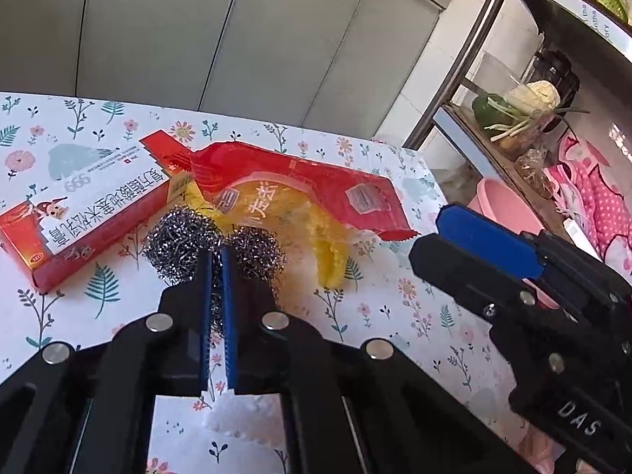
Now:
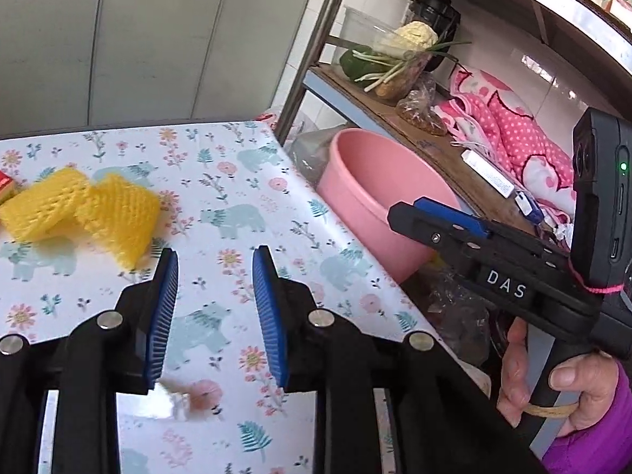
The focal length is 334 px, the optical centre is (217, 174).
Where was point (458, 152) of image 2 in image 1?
[561, 219]
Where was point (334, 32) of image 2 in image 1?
[469, 75]
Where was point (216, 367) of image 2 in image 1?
hidden
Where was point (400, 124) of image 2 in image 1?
[519, 181]
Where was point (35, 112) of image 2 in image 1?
[146, 88]
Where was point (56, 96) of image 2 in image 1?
[172, 76]
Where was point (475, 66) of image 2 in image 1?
[582, 136]
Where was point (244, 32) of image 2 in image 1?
[368, 53]
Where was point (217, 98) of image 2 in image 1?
[329, 113]
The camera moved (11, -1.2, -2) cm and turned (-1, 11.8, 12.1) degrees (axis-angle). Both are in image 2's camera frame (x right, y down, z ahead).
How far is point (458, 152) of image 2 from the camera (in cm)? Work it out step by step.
Match in image 1: (561, 219)
Lens distortion: too large to triangulate
Depth by eye: about 54.4 cm
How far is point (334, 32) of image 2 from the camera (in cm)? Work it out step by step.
Match in image 1: (469, 75)
Lens distortion: too large to triangulate
Depth by eye: about 75.4 cm
